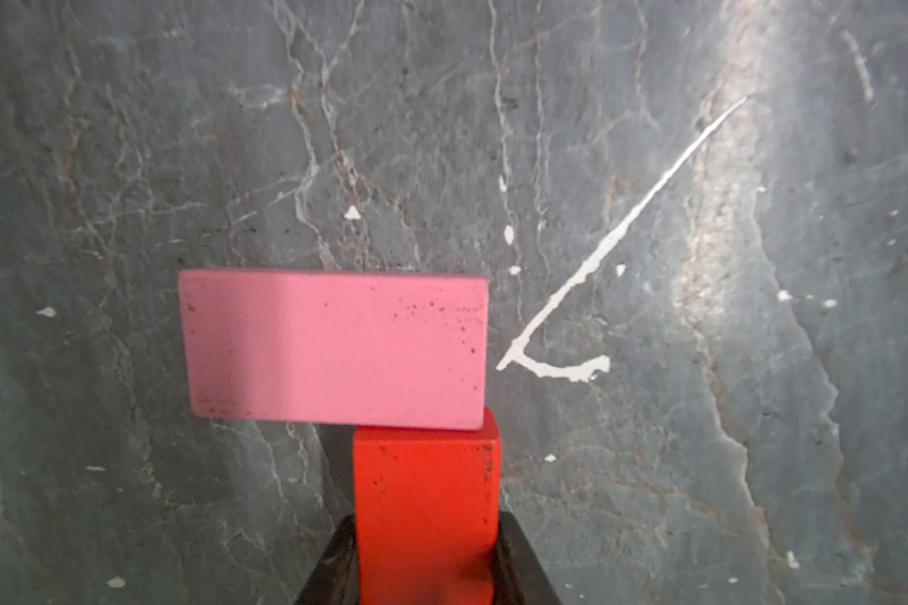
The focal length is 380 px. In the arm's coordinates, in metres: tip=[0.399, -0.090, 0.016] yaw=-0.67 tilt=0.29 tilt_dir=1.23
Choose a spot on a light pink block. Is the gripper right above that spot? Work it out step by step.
Light pink block: at (335, 347)
Spot straight below the gripper: (429, 544)
Offset right in the picture ~ -0.017 m
Offset up in the picture ~ 0.050 m
Picture right, in the arm's axes = (cos(yaw), sin(yaw)) = (cos(-0.67), sin(-0.67)) = (0.784, -0.621)
Picture up, in the arm's axes = (-sin(yaw), cos(yaw)) = (0.621, 0.784)
Move = offset right * picture right + offset up * picture up = -0.017 * (0.784, -0.621) + 0.050 * (0.621, 0.784) = (0.018, 0.050) m
Target = tip + move = (0.399, -0.090) + (0.018, 0.050) = (0.417, -0.040) m
Length of the move = sqrt(0.018**2 + 0.050**2) = 0.053 m
Lined up (within 0.02 m)? 0.053 >= 0.02, so no
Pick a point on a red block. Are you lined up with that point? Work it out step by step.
Red block: at (425, 475)
Spot straight below the gripper: (429, 544)
Offset right in the picture ~ 0.000 m
Offset up in the picture ~ 0.027 m
Picture right, in the arm's axes = (cos(yaw), sin(yaw)) = (cos(-0.67), sin(-0.67)) = (0.784, -0.621)
Picture up, in the arm's axes = (-sin(yaw), cos(yaw)) = (0.621, 0.784)
Move = offset right * picture right + offset up * picture up = 0.000 * (0.784, -0.621) + 0.027 * (0.621, 0.784) = (0.017, 0.021) m
Target = tip + move = (0.399, -0.090) + (0.017, 0.021) = (0.416, -0.069) m
Length of the move = sqrt(0.017**2 + 0.021**2) = 0.027 m
Lined up (within 0.02 m)? 0.027 >= 0.02, so no
